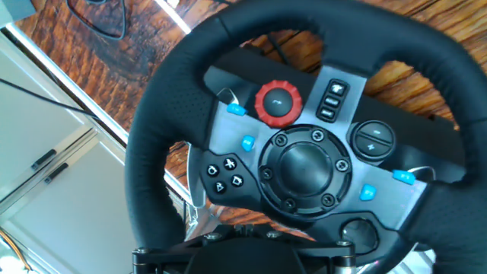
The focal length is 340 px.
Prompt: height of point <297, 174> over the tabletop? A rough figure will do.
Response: 17 cm

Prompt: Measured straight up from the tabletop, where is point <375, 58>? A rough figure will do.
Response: 10 cm

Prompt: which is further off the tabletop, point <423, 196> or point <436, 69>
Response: Point <423, 196>

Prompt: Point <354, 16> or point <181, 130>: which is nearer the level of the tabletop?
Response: Point <354, 16>

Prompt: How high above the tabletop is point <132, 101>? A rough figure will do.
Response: 0 cm

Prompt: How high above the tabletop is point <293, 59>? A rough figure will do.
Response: 0 cm

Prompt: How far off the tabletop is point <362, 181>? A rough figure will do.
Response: 16 cm

